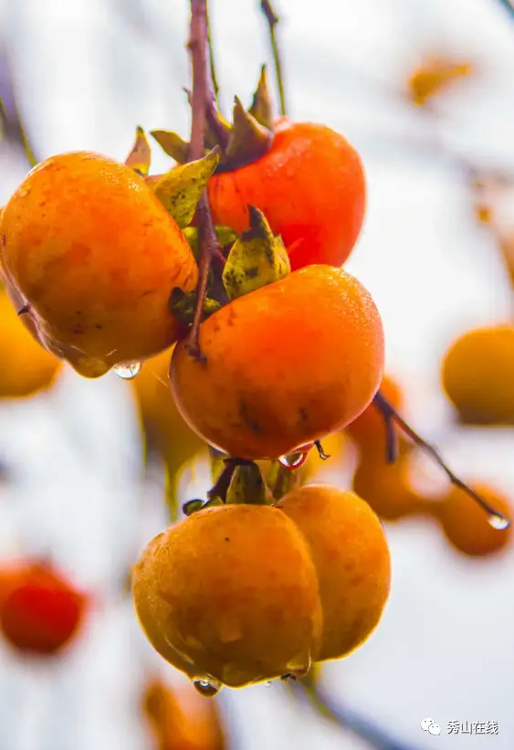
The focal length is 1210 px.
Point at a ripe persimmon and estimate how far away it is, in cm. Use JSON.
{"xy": [281, 364], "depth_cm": 30.7}
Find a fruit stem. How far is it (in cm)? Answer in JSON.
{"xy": [226, 478], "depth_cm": 35.8}
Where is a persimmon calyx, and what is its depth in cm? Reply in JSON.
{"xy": [232, 133], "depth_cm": 37.2}
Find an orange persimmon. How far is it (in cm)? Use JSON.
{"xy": [298, 193], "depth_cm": 35.9}
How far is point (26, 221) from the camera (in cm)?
30.8
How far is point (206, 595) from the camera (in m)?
0.33
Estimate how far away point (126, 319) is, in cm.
30.8
